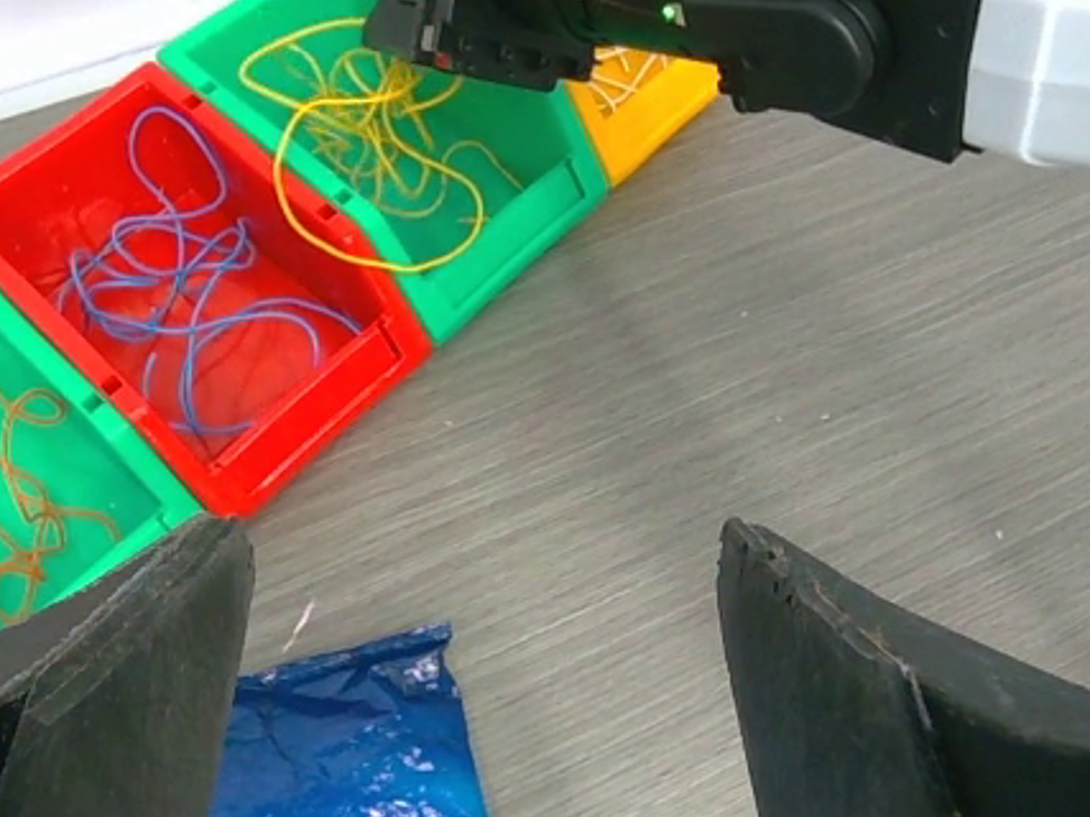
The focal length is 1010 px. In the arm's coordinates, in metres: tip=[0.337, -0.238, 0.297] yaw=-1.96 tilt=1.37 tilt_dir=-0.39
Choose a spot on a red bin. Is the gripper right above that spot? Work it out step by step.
Red bin: pixel (312, 440)
Going straight down, the gripper lands at: (487, 799)
Error right in the image: about -0.074 m
Error up in the image: about 0.139 m
Image right, in the arm's axes = (cos(yaw), sin(yaw)) = (cos(-1.96), sin(-1.96)) = (-0.379, -0.925)
Image up, in the arm's axes = (-sin(yaw), cos(yaw)) = (0.925, -0.379)
Move = error right * image right + error up * image up = -0.074 * (-0.379, -0.925) + 0.139 * (0.925, -0.379) = (0.157, 0.016) m
Goal = tip + move = (0.337, -0.238) + (0.157, 0.016) = (0.494, -0.222) m
Distance to move = sqrt(0.157^2 + 0.016^2) = 0.158 m
Lined up (within 0.02 m)? 0.158 >= 0.02, so no
